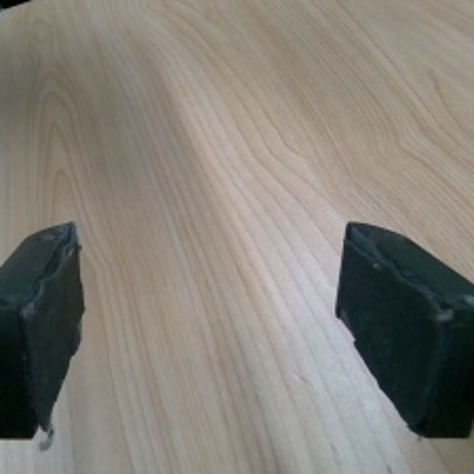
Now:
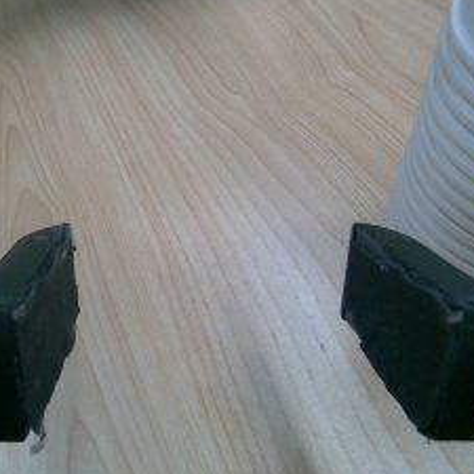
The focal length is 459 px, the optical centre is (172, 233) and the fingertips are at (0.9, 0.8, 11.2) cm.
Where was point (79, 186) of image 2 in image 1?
[126, 245]
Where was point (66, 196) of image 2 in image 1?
[112, 256]
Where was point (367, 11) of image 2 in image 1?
[444, 69]
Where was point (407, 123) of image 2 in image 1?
out of view
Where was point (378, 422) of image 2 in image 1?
out of view
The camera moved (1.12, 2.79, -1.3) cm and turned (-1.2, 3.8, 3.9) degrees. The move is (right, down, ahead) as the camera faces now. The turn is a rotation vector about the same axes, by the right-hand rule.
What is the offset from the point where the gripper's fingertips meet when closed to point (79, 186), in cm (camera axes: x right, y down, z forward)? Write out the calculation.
Same point in image 1: (126, 245)
Lens distortion: small
Corrected for the turn = (126, 245) rotated by (1.2, -3.8, -3.9) degrees = (96, 240)
Disparity in y = 240 - 186 = 54 px
Pixels from centre = 240 - 233 = 7 px
Depth = (focal length * move down - pixels from centre * move ahead) / disparity = (459 * 2.79 - 7 * (-1.3)) / 54 = (1280.61 - (-9.1)) / 54 = 1289.71 / 54 = 23.9 cm
Right of the camera = (x - centre x) * depth / focal length = (79 - 172) * 23.9 / 459 = -4.8 cm
Down from the camera = (y - centre y) * depth / focal length = (186 - 233) * 23.9 / 459 = -2.4 cm
From the fingertips = (right, down, depth) - fingertips = (-4.8, -2.4, 23.9) - (0.9, 0.8, 11.2) = (-5.7, -3.2, 12.7) cm
Would closing now pinch that exact spot? no
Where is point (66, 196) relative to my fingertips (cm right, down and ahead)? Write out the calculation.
Same point in image 1: (112, 256)
Lens distortion: small
Corrected for the turn = (112, 256) rotated by (1.2, -3.8, -3.9) degrees = (82, 252)
Disparity in y = 252 - 196 = 56 px
Pixels from centre = 252 - 233 = 19 px
Depth = (focal length * move down - pixels from centre * move ahead) / disparity = (459 * 2.79 - 19 * (-1.3)) / 56 = (1280.61 - (-24.7)) / 56 = 1305.31 / 56 = 23.3 cm
Right of the camera = (x - centre x) * depth / focal length = (66 - 172) * 23.3 / 459 = -5.4 cm
Down from the camera = (y - centre y) * depth / focal length = (196 - 233) * 23.3 / 459 = -1.9 cm
From the fingertips = (right, down, depth) - fingertips = (-5.4, -1.9, 23.3) - (0.9, 0.8, 11.2) = (-6.3, -2.7, 12.1) cm
Would closing now pinch that exact spot? no
